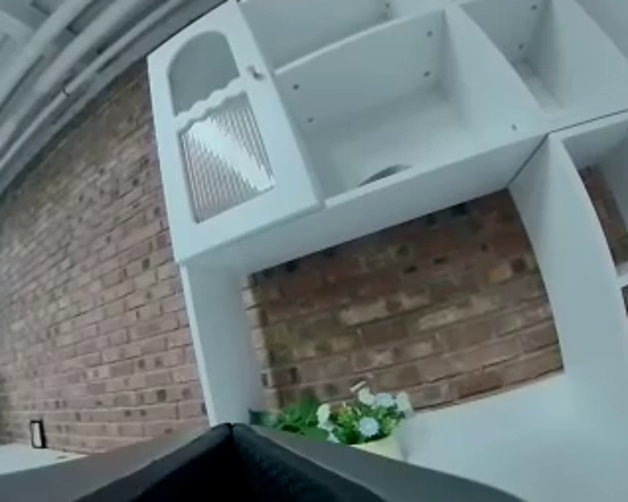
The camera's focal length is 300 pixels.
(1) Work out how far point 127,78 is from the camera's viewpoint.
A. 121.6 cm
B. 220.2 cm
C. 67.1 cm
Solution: A. 121.6 cm
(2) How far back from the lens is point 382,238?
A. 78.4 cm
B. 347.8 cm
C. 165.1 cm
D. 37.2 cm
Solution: A. 78.4 cm
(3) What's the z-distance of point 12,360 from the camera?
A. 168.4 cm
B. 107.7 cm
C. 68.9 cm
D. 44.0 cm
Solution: B. 107.7 cm
